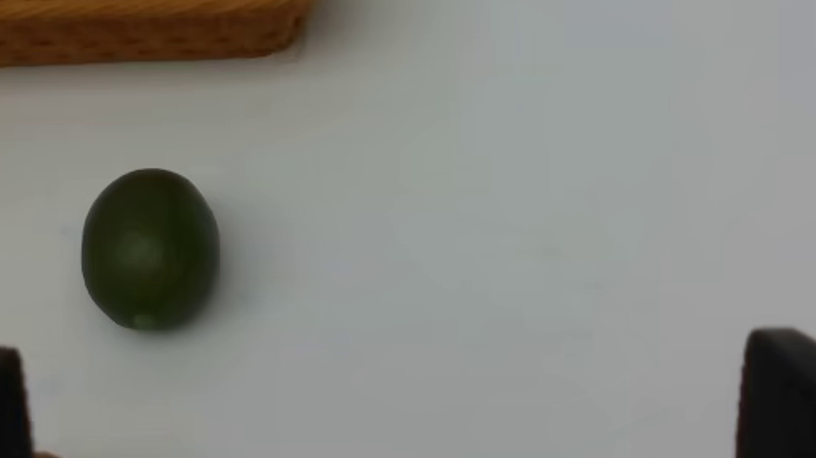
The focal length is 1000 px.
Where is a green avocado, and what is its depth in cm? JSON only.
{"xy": [152, 247], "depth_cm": 40.9}
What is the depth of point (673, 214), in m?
0.453
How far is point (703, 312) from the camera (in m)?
0.418
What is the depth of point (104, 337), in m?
0.438
